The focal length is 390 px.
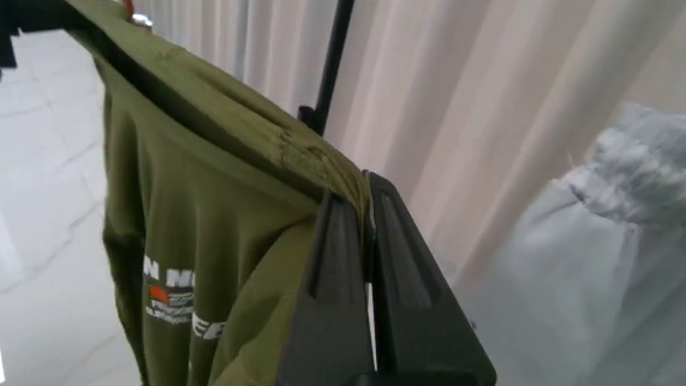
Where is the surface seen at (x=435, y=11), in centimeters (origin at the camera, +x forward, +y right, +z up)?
(111.4, 26.0, 51.3)

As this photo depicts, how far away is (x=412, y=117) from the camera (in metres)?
1.274

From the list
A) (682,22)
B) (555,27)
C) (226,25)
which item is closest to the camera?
(682,22)

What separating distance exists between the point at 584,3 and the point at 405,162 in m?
0.663

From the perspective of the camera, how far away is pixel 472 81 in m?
1.110

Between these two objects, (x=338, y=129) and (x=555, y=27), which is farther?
(x=338, y=129)

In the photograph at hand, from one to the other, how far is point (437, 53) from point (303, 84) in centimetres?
63.7

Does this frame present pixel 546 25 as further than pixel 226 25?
No

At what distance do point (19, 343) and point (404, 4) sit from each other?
1.386 meters

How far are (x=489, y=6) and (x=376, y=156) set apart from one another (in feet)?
2.030

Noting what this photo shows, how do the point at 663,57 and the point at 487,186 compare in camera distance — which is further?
the point at 487,186

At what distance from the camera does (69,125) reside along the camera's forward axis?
1638mm

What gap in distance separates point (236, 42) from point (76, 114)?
2.633 ft

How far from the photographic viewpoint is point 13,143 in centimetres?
146.2

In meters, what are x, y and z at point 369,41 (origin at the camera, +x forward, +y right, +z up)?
(1.357, 0.090, 0.524)

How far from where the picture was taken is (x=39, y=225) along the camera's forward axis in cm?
118.1

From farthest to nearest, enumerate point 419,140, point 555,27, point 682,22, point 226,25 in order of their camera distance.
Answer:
point 226,25, point 419,140, point 555,27, point 682,22

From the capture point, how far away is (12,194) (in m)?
1.259

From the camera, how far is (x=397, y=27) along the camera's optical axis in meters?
1.250

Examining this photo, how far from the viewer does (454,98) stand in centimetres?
116.9

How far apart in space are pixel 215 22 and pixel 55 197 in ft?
3.973

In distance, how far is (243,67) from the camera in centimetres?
187.5

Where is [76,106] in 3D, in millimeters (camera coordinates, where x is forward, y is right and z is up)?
(1770, -1257, 408)
